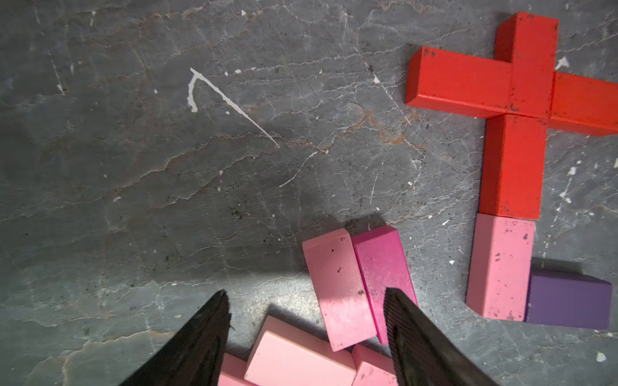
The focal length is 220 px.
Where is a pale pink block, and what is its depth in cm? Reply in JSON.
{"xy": [329, 250], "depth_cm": 12.5}
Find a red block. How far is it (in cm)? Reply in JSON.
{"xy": [513, 154], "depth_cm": 13.3}
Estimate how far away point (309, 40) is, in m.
0.136
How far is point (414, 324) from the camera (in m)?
0.069
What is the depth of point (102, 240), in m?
0.127
